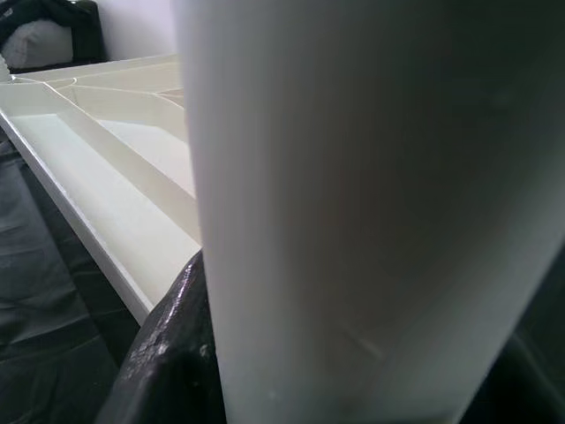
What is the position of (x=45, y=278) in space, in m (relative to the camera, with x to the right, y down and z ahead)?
(-0.143, 0.043, 0.214)

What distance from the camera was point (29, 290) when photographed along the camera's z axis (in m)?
0.208

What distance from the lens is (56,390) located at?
160 millimetres

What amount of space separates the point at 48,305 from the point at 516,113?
0.234m

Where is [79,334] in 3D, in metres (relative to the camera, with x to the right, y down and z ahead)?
(-0.106, 0.066, 0.185)

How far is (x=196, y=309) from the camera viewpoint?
6.3 cm

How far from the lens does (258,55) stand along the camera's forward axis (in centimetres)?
4.4

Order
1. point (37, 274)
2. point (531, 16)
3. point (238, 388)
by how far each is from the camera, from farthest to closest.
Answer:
point (37, 274) > point (238, 388) > point (531, 16)

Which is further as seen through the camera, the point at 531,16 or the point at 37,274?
the point at 37,274

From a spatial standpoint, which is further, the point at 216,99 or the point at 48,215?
the point at 48,215

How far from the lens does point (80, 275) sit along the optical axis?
215 mm

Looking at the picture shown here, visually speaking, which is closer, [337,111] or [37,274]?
[337,111]

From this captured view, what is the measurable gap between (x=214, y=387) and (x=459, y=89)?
58mm

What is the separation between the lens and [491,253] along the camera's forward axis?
0.050 meters

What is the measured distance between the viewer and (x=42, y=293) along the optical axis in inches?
8.09

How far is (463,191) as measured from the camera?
0.149ft

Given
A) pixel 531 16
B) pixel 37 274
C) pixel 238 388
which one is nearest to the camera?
pixel 531 16

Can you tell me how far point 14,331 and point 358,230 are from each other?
0.700ft

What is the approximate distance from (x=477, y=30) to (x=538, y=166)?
0.020m

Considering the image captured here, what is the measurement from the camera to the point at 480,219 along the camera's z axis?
4.8 cm

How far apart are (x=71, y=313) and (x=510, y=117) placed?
0.726 ft

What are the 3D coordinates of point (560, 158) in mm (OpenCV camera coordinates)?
(35, -6, 45)
